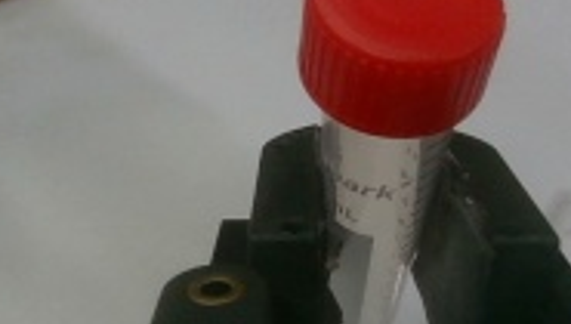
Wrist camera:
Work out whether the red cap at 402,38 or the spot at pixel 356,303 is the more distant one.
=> spot at pixel 356,303
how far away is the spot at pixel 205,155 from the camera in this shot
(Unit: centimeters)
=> 30.0
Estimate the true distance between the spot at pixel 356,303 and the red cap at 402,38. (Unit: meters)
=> 0.051
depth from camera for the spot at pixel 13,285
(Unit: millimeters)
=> 258
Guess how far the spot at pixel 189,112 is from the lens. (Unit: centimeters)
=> 31.6
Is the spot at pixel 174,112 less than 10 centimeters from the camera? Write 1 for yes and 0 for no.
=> 0
